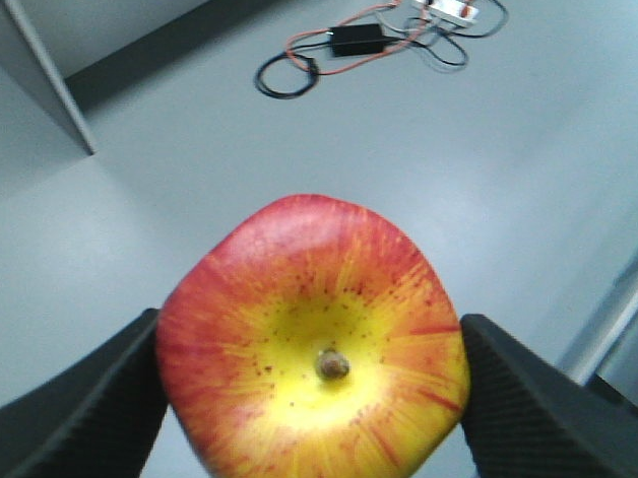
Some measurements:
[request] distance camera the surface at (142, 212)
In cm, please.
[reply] 130.6 cm
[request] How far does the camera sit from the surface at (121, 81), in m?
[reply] 1.534 m
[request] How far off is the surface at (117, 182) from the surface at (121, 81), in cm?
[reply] 38.4 cm
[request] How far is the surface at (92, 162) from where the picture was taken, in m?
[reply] 1.380 m
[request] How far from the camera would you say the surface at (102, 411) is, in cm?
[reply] 8.2 cm
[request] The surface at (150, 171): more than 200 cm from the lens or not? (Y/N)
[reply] N
